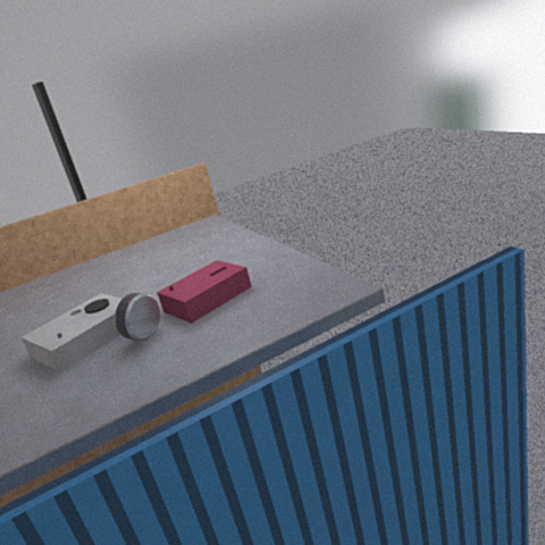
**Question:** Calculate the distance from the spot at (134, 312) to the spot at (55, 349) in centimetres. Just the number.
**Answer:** 14.5

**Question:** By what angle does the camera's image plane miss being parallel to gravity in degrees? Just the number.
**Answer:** 24

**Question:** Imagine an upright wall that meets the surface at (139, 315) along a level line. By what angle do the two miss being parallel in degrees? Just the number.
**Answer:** 0

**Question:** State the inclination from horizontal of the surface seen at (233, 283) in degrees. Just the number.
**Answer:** 89

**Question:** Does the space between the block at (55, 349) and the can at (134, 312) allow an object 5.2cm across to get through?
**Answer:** No.

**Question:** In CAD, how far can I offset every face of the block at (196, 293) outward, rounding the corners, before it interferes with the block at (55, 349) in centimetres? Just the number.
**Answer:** 4.5

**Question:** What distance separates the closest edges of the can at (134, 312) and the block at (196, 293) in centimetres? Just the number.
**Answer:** 2.8

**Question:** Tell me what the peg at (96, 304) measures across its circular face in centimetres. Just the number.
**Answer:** 4.8

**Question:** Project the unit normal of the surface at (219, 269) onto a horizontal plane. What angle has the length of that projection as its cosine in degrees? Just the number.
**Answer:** 88

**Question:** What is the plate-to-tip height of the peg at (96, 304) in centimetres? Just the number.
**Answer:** 0.6

